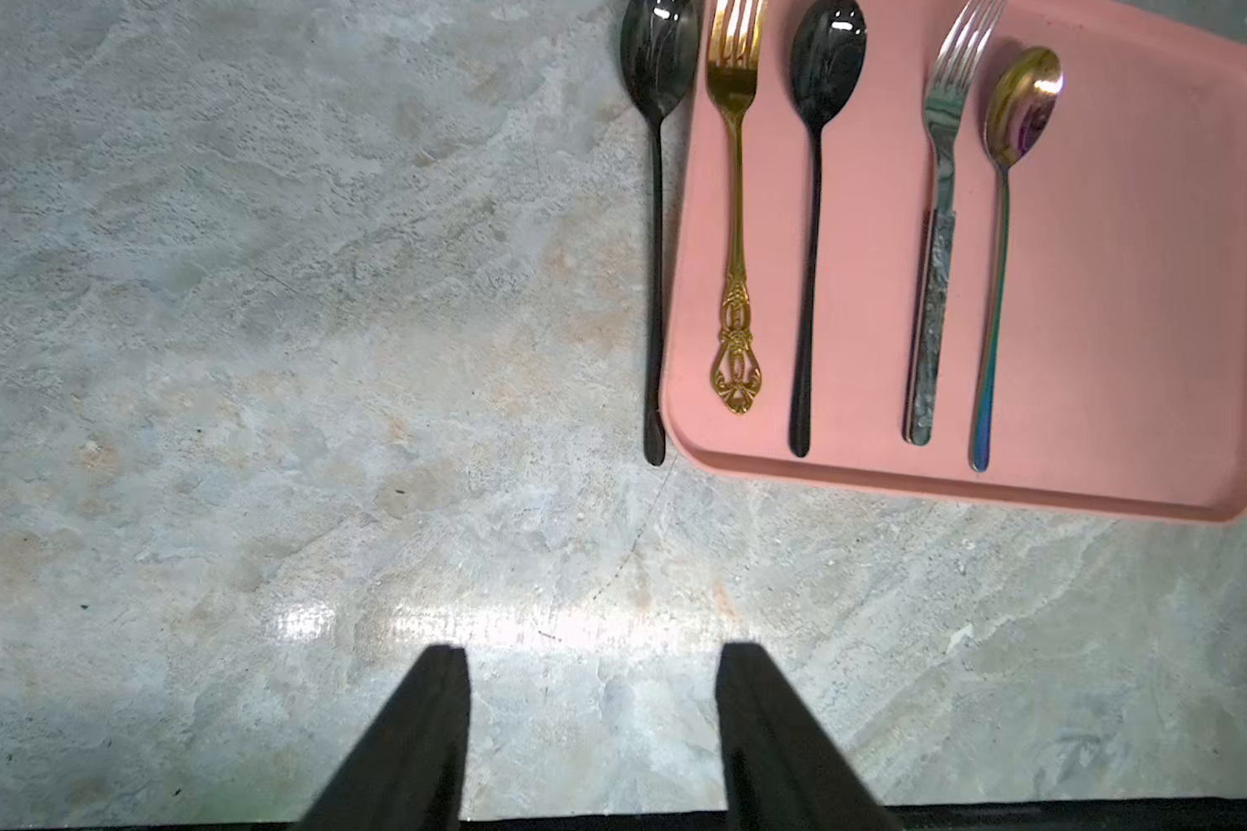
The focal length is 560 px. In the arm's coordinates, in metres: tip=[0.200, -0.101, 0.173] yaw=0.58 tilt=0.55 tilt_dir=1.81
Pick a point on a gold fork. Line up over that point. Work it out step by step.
Gold fork: pixel (735, 174)
Where the gripper would land: (523, 481)
Error right in the picture ≈ 0.105 m
Error up in the picture ≈ 0.140 m
Picture right, in the arm's axes = (cos(yaw), sin(yaw)) = (cos(0.58), sin(0.58)) = (0.836, 0.548)
Picture up, in the arm's axes = (-sin(yaw), cos(yaw)) = (-0.548, 0.836)
Move = error right × picture right + error up × picture up = 0.105 × (0.836, 0.548) + 0.140 × (-0.548, 0.836) = (0.011, 0.175) m
Goal = tip + move = (0.200, -0.101) + (0.011, 0.175) = (0.211, 0.074) m
Length of the move = √(0.011² + 0.175²) = 0.175 m
Lined up already (within 0.02 m)? 0.175 ≥ 0.02, so no
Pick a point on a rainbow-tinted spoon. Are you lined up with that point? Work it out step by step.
Rainbow-tinted spoon: pixel (1002, 234)
Where the gripper would land: (523, 481)
Error right in the picture ≈ 0.264 m
Error up in the picture ≈ 0.119 m
Picture right, in the arm's axes = (cos(yaw), sin(yaw)) = (cos(0.58), sin(0.58)) = (0.836, 0.548)
Picture up, in the arm's axes = (-sin(yaw), cos(yaw)) = (-0.548, 0.836)
Move = error right × picture right + error up × picture up = 0.264 × (0.836, 0.548) + 0.119 × (-0.548, 0.836) = (0.155, 0.244) m
Goal = tip + move = (0.200, -0.101) + (0.155, 0.244) = (0.355, 0.143) m
Length of the move = √(0.155² + 0.244²) = 0.289 m
Lined up (within 0.02 m)? 0.289 ≥ 0.02, so no
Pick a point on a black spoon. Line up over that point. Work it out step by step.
Black spoon: pixel (810, 218)
Where the gripper would land: (523, 481)
Error right in the picture ≈ 0.148 m
Error up in the picture ≈ 0.122 m
Picture right, in the arm's axes = (cos(yaw), sin(yaw)) = (cos(0.58), sin(0.58)) = (0.836, 0.548)
Picture up, in the arm's axes = (-sin(yaw), cos(yaw)) = (-0.548, 0.836)
Move = error right × picture right + error up × picture up = 0.148 × (0.836, 0.548) + 0.122 × (-0.548, 0.836) = (0.057, 0.183) m
Goal = tip + move = (0.200, -0.101) + (0.057, 0.183) = (0.257, 0.082) m
Length of the move = √(0.057² + 0.183²) = 0.192 m
Lined up already (within 0.02 m)? 0.192 ≥ 0.02, so no
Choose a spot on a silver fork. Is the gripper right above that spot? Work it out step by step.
Silver fork: pixel (942, 194)
Where the gripper would land: (523, 481)
Error right in the picture ≈ 0.224 m
Error up in the picture ≈ 0.136 m
Picture right, in the arm's axes = (cos(yaw), sin(yaw)) = (cos(0.58), sin(0.58)) = (0.836, 0.548)
Picture up, in the arm's axes = (-sin(yaw), cos(yaw)) = (-0.548, 0.836)
Move = error right × picture right + error up × picture up = 0.224 × (0.836, 0.548) + 0.136 × (-0.548, 0.836) = (0.113, 0.236) m
Goal = tip + move = (0.200, -0.101) + (0.113, 0.236) = (0.313, 0.135) m
Length of the move = √(0.113² + 0.236²) = 0.262 m
Lined up (within 0.02 m)? 0.262 ≥ 0.02, so no
